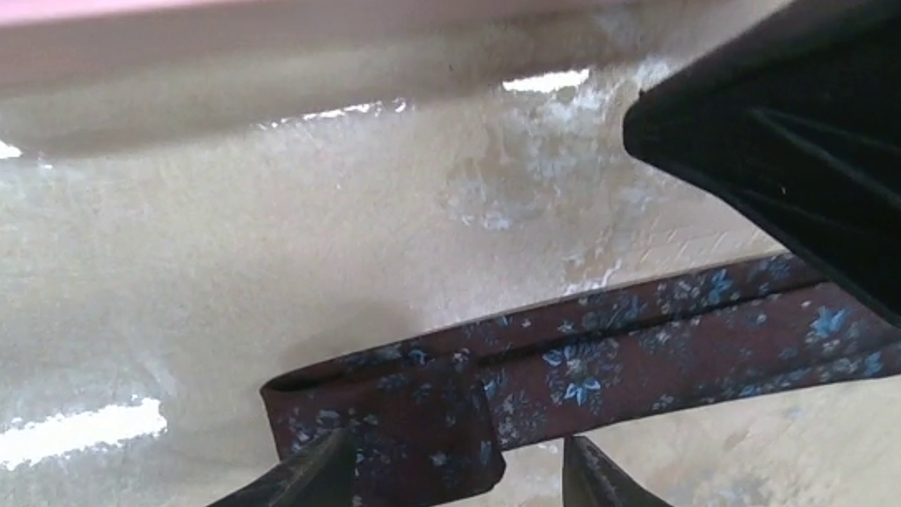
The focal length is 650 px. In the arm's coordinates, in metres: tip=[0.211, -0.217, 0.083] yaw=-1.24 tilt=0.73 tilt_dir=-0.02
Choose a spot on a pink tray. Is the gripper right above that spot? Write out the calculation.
Pink tray: at (313, 4)
Where the gripper would land: (431, 416)
Offset right in the picture: about -0.029 m
Offset up in the picture: about 0.092 m
Picture right, in the arm's axes = (cos(yaw), sin(yaw)) = (cos(-1.24), sin(-1.24)) = (0.325, -0.946)
Picture up, in the arm's axes = (-sin(yaw), cos(yaw)) = (0.946, 0.325)
Move = offset right * picture right + offset up * picture up = -0.029 * (0.325, -0.946) + 0.092 * (0.946, 0.325) = (0.078, 0.057) m
Goal = tip + move = (0.211, -0.217) + (0.078, 0.057) = (0.289, -0.160) m
Length of the move = sqrt(0.078^2 + 0.057^2) = 0.097 m
Lined up (within 0.02 m)? 0.097 >= 0.02, so no
